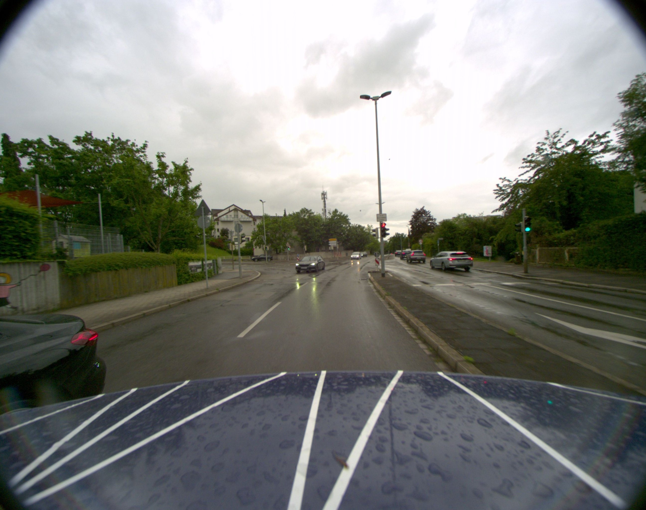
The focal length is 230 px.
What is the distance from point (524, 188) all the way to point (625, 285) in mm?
18001

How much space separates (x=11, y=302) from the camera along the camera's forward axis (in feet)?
18.9

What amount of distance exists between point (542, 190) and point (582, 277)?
13693 millimetres

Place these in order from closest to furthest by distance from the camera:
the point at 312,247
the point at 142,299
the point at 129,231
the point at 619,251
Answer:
the point at 142,299, the point at 619,251, the point at 129,231, the point at 312,247

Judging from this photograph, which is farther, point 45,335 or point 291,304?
point 291,304

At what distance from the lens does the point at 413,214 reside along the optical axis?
3026 inches

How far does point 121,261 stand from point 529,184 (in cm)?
3050

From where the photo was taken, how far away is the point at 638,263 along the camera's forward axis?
9.80 m

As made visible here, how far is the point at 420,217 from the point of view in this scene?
241 ft

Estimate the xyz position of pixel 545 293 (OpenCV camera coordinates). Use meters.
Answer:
(8.00, 1.30, 8.20)

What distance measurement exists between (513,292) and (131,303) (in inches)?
556

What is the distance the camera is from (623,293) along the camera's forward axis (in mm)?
7553

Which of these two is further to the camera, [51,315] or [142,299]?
[142,299]

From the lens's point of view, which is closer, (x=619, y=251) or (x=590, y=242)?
(x=619, y=251)

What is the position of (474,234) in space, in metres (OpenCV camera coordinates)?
(25.07, -3.85, 37.81)

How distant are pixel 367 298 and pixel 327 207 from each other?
69.6 metres

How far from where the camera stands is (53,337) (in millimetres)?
2105

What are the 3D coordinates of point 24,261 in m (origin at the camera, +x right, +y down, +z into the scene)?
(-9.02, 0.11, 6.84)

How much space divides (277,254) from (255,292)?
148 ft

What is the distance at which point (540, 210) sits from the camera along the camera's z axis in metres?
19.2

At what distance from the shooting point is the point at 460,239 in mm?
37065

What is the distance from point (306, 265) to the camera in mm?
19615

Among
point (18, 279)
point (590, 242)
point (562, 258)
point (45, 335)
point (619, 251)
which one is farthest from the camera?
point (562, 258)
